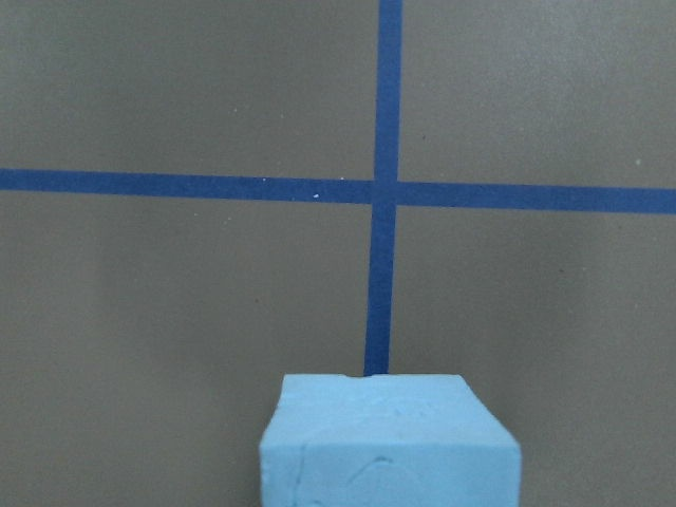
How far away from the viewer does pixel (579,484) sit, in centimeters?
Around 18.8 cm

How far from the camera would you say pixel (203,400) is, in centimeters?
Around 20.7 cm

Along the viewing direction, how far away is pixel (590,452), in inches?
Around 7.4 in

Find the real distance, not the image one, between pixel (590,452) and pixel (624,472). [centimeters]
Around 1.4 cm

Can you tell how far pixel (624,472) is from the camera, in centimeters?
Around 18.6 cm

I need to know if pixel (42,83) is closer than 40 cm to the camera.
Yep

